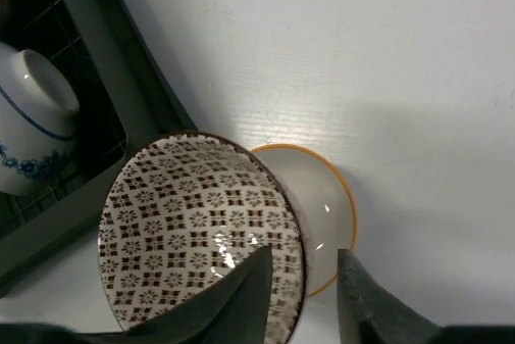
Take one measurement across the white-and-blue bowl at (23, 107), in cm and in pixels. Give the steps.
Physical size ≈ 9.4 cm
Opposite edges: (31, 50), (31, 191)
Size in pixels = 191 - 50 = 141 px
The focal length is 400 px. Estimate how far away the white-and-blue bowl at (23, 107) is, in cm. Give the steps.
Depth = focal length · physical size / size in pixels = 400 · 9.4 / 141 = 26.7 cm
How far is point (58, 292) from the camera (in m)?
0.39
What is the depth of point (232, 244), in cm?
22.0
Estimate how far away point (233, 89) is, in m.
0.35
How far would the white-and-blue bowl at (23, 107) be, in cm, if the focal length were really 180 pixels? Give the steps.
Depth = focal length · physical size / size in pixels = 180 · 9.4 / 141 = 12.0 cm
